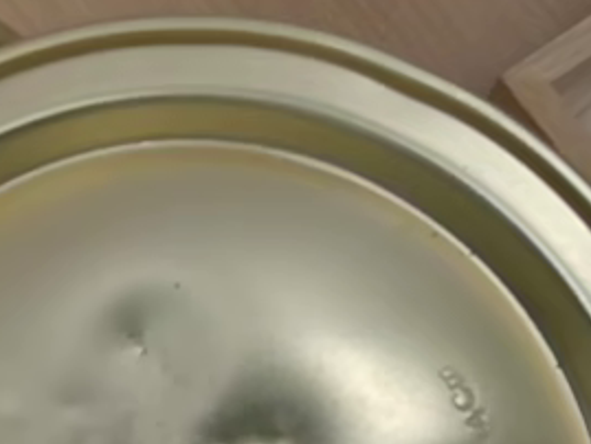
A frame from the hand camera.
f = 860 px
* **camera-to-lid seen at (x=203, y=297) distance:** 0.141 m.
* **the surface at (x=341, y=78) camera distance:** 0.139 m.
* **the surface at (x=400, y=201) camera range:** 0.143 m.
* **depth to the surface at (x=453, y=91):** 0.138 m.
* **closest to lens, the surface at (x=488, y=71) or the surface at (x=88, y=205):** The surface at (x=88, y=205).
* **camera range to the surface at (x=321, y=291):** 0.141 m.
